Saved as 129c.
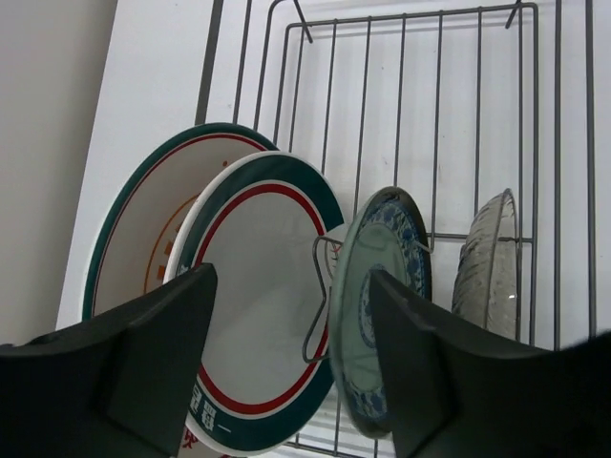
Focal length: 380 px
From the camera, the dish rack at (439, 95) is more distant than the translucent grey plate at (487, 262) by 15 cm.
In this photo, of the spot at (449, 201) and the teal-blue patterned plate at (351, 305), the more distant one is the spot at (449, 201).
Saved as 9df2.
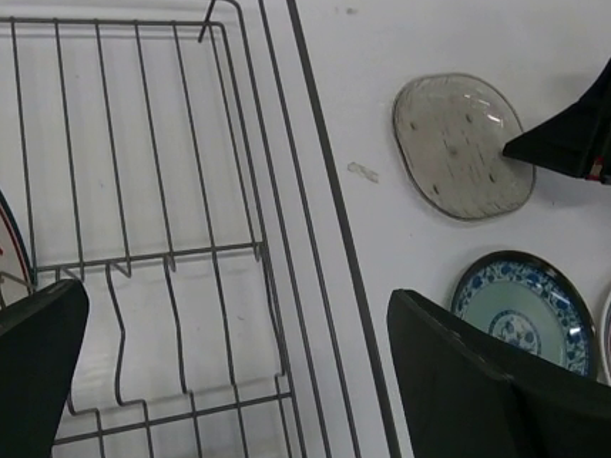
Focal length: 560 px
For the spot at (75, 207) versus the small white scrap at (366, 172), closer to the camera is the spot at (75, 207).
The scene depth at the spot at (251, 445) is 39 cm.
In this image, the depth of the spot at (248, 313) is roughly 42 cm.
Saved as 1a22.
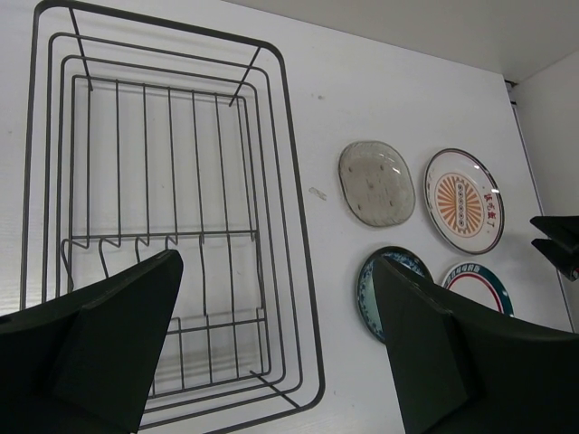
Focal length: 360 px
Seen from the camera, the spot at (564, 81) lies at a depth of 79 cm.
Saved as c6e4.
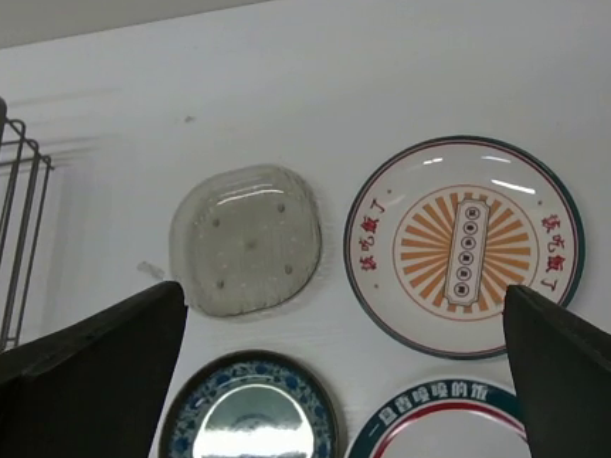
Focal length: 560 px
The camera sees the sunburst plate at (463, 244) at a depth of 47 cm.
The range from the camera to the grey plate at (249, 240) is 53 cm.
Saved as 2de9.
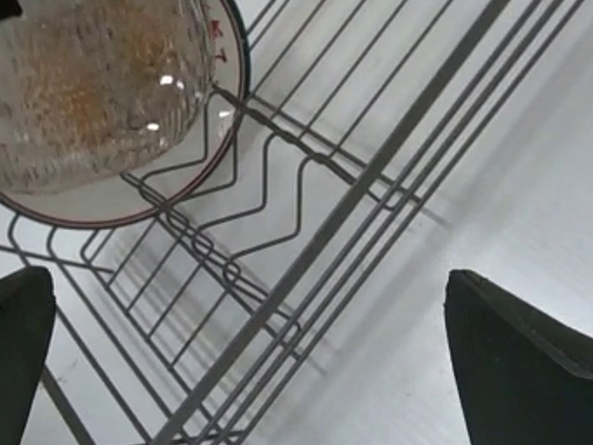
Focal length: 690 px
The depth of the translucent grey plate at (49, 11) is 30 cm.
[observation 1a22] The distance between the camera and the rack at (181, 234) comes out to 43 cm.
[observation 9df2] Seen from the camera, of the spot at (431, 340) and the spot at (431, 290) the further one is the spot at (431, 290).
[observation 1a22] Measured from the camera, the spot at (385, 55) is 68 cm away.
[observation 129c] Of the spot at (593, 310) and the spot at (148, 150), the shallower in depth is the spot at (593, 310).
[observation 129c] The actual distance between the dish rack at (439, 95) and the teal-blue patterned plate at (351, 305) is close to 22 cm.
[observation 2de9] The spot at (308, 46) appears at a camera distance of 49 cm.
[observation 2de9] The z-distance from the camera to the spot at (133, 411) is 45 cm.
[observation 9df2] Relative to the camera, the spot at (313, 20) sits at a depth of 53 cm.
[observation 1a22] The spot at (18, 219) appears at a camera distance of 37 cm.
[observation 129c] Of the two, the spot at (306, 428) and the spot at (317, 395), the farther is the spot at (306, 428).
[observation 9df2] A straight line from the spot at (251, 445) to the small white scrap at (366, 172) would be 24 cm long.
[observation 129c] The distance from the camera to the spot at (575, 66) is 30 cm.
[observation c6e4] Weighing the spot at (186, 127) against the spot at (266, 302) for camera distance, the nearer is the spot at (266, 302).
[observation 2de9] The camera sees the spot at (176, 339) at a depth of 45 cm.
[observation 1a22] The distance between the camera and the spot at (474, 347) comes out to 7 cm.
